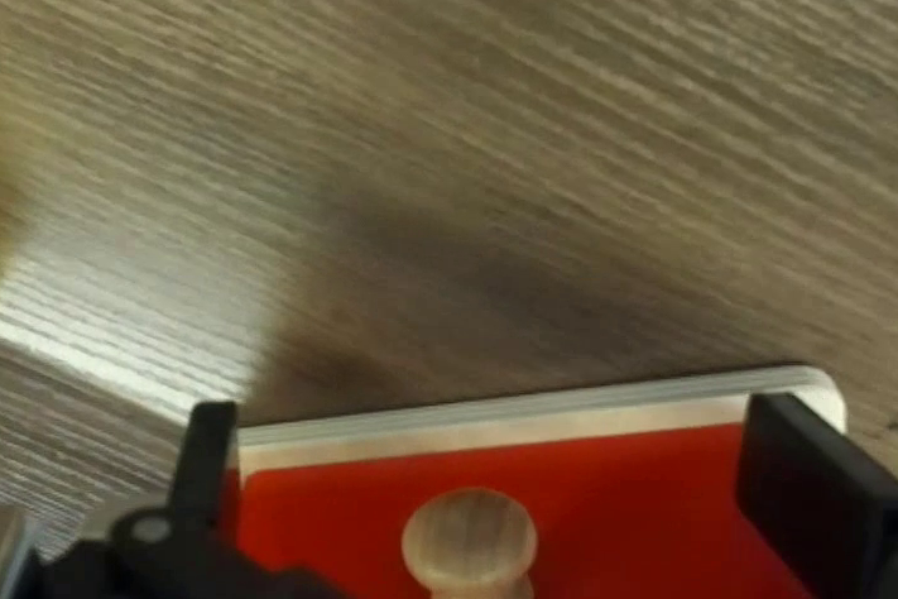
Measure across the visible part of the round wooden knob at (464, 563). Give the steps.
Actual size ~ 2.1 cm
Opposite edges: (410, 572), (536, 552)
Apparent size = sqrt((536 - 410)**2 + (572 - 552)**2) = 128 px
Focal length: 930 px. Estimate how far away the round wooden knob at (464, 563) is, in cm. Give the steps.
Distance from the camera = focal length * actual size / apparent size = 930 * 2.1 / 128 = 15.3 cm
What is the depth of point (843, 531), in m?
0.129
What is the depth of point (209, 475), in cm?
13.2
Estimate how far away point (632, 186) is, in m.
0.186
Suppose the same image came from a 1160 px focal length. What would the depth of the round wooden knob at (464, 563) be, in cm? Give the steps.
Distance from the camera = focal length * actual size / apparent size = 1160 * 2.1 / 128 = 19.0 cm
